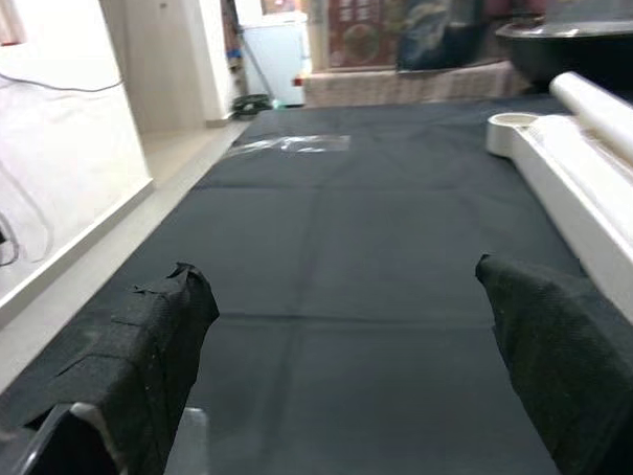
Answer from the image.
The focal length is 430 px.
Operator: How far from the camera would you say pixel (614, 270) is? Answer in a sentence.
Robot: Seen from the camera, pixel (614, 270) lies at a depth of 9.3 inches.
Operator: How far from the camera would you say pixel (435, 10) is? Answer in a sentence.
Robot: Seen from the camera, pixel (435, 10) lies at a depth of 35.5 inches.
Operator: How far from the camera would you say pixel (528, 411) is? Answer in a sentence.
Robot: Seen from the camera, pixel (528, 411) lies at a depth of 3.3 inches.
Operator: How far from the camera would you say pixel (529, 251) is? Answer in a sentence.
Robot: Seen from the camera, pixel (529, 251) lies at a depth of 11.7 inches.
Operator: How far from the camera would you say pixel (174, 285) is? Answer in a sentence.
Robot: Seen from the camera, pixel (174, 285) lies at a depth of 3.4 inches.
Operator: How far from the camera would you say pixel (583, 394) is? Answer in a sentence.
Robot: Seen from the camera, pixel (583, 394) lies at a depth of 2.6 inches.
